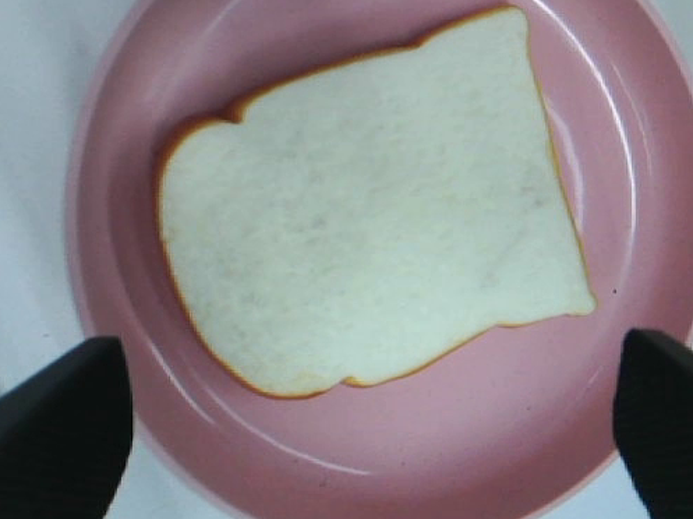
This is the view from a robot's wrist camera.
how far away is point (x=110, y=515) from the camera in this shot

23.9 cm

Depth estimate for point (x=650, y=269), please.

24.8 cm

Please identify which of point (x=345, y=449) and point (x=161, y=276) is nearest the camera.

point (x=161, y=276)

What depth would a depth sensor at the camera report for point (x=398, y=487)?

24.6 cm

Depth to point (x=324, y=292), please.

21.3 cm

